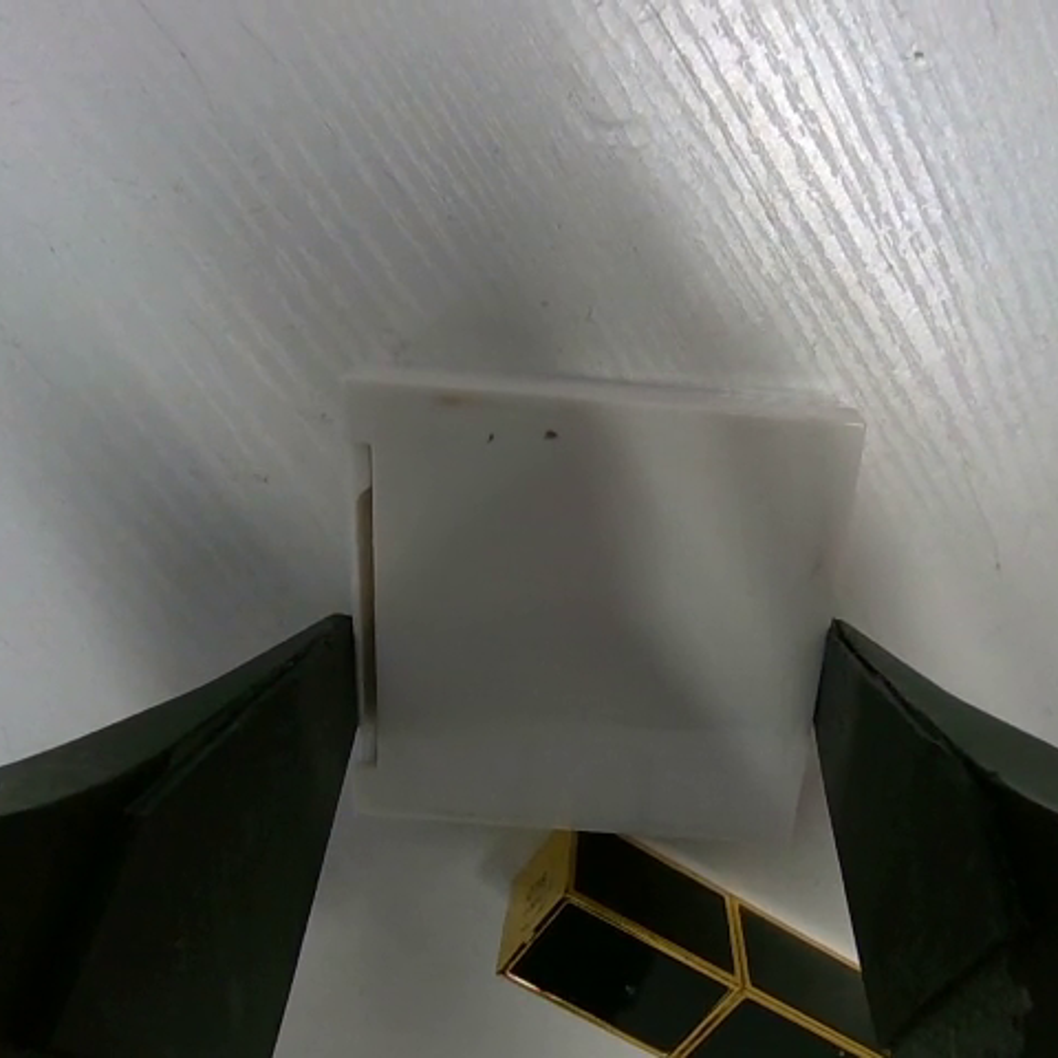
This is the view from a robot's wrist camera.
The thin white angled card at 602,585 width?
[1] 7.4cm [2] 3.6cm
[1] 7.4cm
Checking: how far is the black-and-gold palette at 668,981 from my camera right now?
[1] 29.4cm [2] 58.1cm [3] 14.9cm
[3] 14.9cm
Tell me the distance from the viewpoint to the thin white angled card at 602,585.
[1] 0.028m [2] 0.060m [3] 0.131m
[3] 0.131m
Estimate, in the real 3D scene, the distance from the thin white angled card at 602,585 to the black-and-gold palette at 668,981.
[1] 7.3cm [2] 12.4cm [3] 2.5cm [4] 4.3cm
[1] 7.3cm
